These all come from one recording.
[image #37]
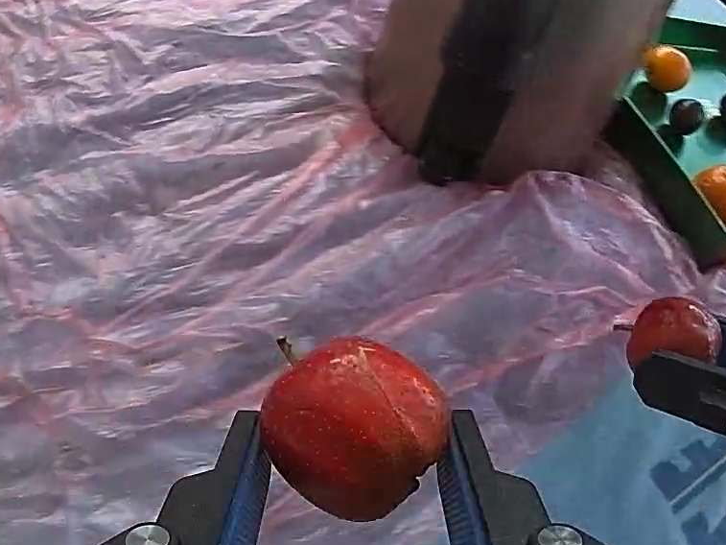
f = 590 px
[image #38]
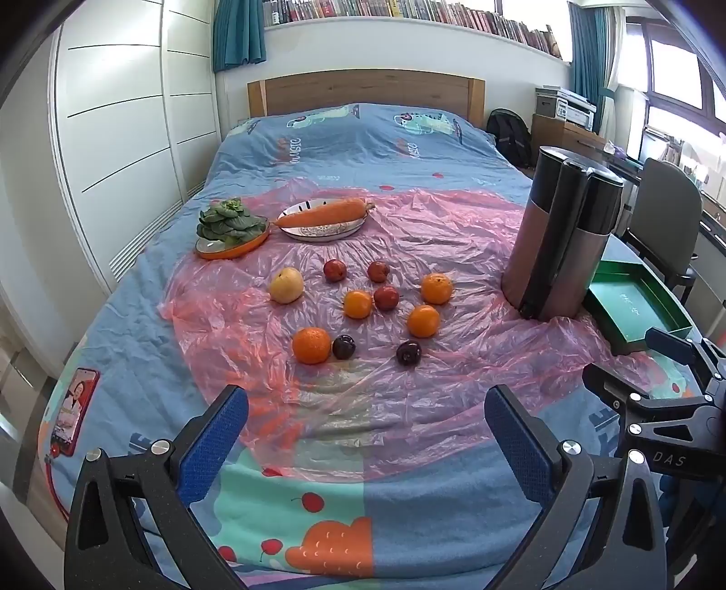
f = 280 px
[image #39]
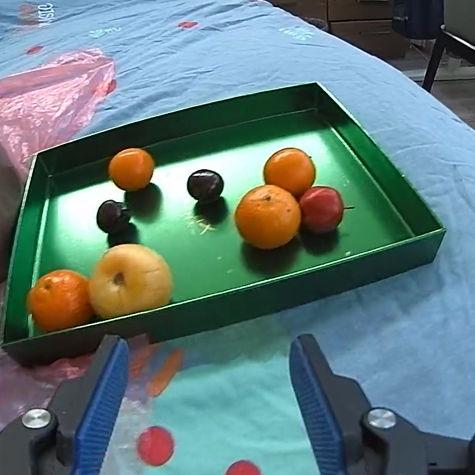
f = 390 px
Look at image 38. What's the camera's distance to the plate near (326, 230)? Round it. 54 centimeters
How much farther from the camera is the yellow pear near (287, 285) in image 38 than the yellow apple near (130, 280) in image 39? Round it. 15 centimeters
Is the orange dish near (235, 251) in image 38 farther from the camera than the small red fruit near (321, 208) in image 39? yes
